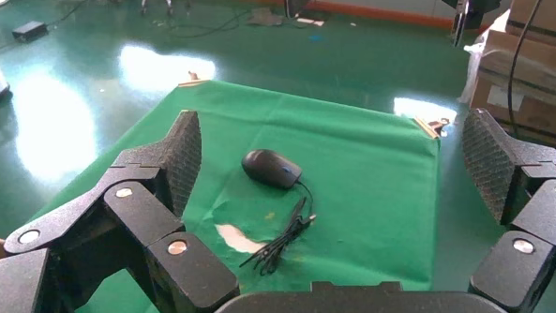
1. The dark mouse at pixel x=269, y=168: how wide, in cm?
5.6 cm
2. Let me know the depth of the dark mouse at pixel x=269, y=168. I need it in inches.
27.5 in
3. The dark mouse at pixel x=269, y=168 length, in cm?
9.9 cm
